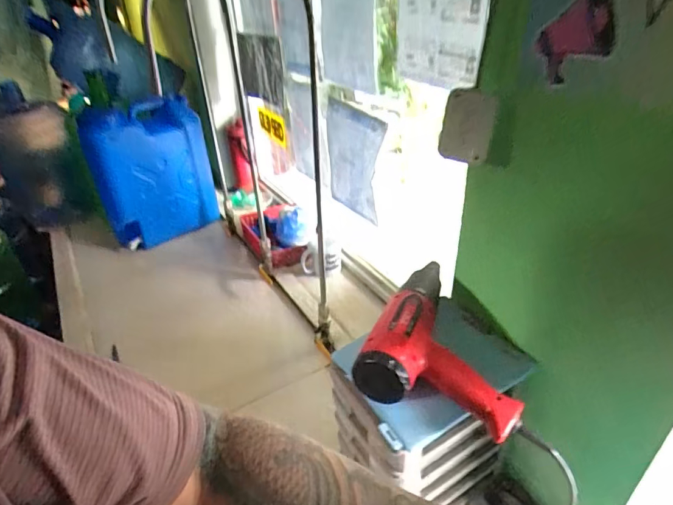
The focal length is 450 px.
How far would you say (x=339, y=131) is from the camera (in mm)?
1125

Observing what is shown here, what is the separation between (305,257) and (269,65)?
0.533 metres

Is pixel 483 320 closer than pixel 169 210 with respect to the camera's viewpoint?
Yes

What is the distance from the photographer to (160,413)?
28.5cm

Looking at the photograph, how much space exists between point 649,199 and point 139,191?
1.229m

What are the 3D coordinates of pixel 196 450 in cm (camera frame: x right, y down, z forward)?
(-9.2, 13.0, 29.4)

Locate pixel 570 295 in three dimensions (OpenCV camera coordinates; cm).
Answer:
(31.3, 5.7, 60.0)

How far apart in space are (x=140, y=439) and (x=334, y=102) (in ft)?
3.016

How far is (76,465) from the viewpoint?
23.3 centimetres

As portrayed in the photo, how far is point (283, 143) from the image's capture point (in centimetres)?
146.7

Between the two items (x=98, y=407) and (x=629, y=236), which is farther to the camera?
(x=629, y=236)

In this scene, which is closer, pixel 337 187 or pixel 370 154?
pixel 370 154

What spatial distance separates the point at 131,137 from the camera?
1.232 m

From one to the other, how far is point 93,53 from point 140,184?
49.7cm

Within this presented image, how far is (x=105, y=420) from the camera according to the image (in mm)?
253

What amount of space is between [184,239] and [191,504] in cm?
121.3

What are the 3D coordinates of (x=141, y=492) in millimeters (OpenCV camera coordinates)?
(-111, 137, 256)

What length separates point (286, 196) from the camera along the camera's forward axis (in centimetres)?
156.6

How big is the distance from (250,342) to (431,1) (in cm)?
85.1

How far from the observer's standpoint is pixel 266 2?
1.087m

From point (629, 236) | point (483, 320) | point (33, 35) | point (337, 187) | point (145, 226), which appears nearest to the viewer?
point (629, 236)

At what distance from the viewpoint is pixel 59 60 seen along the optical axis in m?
1.428

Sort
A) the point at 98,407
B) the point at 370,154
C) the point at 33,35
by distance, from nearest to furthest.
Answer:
the point at 98,407 → the point at 370,154 → the point at 33,35
